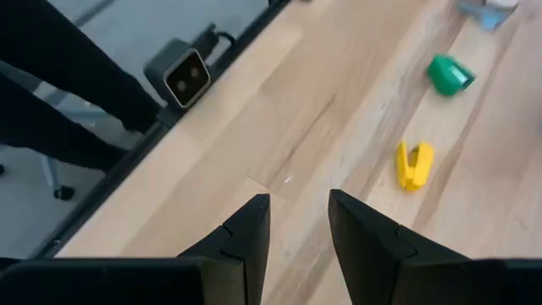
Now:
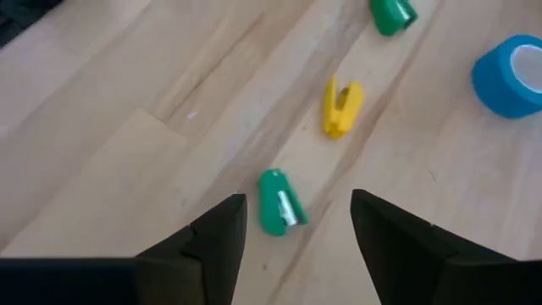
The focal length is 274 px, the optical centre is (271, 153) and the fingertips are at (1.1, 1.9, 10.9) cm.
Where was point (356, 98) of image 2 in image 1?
[426, 155]
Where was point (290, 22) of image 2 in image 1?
[358, 98]
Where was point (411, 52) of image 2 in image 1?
[473, 108]
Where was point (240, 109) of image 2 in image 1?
[326, 172]
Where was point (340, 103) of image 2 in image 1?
[412, 161]
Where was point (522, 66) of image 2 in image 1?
out of view
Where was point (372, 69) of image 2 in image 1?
[437, 127]
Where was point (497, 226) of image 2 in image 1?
out of view
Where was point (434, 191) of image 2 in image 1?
[526, 239]
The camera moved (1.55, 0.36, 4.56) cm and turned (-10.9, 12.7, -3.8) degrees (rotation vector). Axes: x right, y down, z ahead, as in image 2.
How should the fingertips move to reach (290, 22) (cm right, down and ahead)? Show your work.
Match in image 1: (358, 98)
Lens distortion: small
Without the rotation = (358, 98) rotated by (10.9, -12.7, 3.8) degrees = (303, 49)
Parallax in y = 49 − 22 = 27 px
Pixels from centre = 49 − 153 = -104 px
Depth = (focal length × move down − pixels from centre × move ahead) ÷ parallax = (274 × 0.36 − (-104) × 4.56) ÷ 27 = (98.64 − (-474.24)) ÷ 27 = 572.88 ÷ 27 = 21.2 cm
Right of the camera = (x − centre x) × depth ÷ focal length = (290 − 271) × 21.2 ÷ 274 = 1.5 cm
Down from the camera = (y − centre y) × depth ÷ focal length = (22 − 153) × 21.2 ÷ 274 = -10.1 cm
From the fingertips = (right, down, depth) − fingertips = (1.5, -10.1, 21.2) − (1.1, 1.9, 10.9) = (0.4, -12.0, 10.3) cm
Between the fingers? no
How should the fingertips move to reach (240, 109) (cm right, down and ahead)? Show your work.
Match in image 1: (326, 172)
Lens distortion: small
Without the rotation = (326, 172) rotated by (10.9, -12.7, 3.8) degrees = (265, 121)
Parallax in x = 265 − 240 = 25 px
Pixels from centre = 265 − 271 = -6 px
Depth = (focal length × move right − pixels from centre × move ahead) ÷ parallax = (274 × 1.55 − (-6) × 4.56) ÷ 25 = (424.7 − (-27.36)) ÷ 25 = 452.06 ÷ 25 = 18.1 cm
Right of the camera = (x − centre x) × depth ÷ focal length = (240 − 271) × 18.1 ÷ 274 = -2.0 cm
Down from the camera = (y − centre y) × depth ÷ focal length = (109 − 153) × 18.1 ÷ 274 = -2.9 cm
From the fingertips = (right, down, depth) − fingertips = (-2.0, -2.9, 18.1) − (1.1, 1.9, 10.9) = (-3.1, -4.8, 7.2) cm
Between the fingers? no
